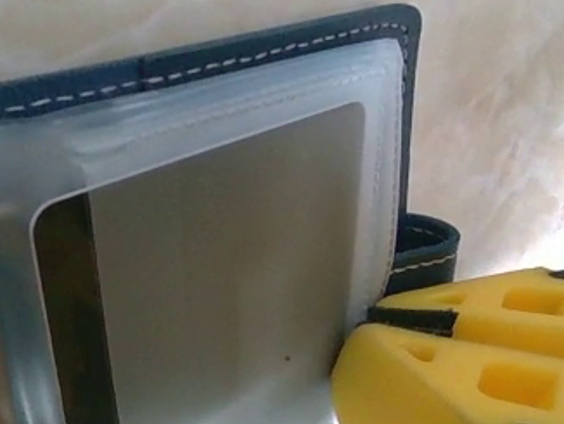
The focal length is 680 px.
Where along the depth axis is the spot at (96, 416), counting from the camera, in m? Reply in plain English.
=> Seen from the camera, the spot at (96, 416) lies at a depth of 0.086 m.
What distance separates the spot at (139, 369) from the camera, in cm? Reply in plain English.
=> The spot at (139, 369) has a depth from the camera of 8.9 cm.
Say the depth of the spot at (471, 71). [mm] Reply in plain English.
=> The spot at (471, 71) appears at a camera distance of 148 mm.
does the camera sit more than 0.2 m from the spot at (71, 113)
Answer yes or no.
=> no
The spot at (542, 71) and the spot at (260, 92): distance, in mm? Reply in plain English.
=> The spot at (542, 71) and the spot at (260, 92) are 103 mm apart.
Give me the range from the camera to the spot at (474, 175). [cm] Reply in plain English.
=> The spot at (474, 175) lies at roughly 16.3 cm from the camera.
